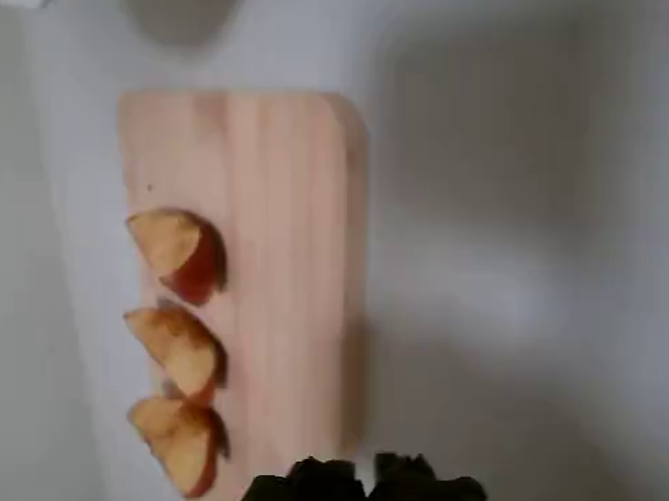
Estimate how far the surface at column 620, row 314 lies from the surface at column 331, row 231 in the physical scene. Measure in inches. 3.1 in
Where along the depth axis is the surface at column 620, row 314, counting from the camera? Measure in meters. 0.112 m
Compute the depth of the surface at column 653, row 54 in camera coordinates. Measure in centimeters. 9.7 cm
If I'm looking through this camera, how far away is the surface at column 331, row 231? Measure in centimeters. 15.8 cm
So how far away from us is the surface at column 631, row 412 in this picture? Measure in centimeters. 11.5 cm
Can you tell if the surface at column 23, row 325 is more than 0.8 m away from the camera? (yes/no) No
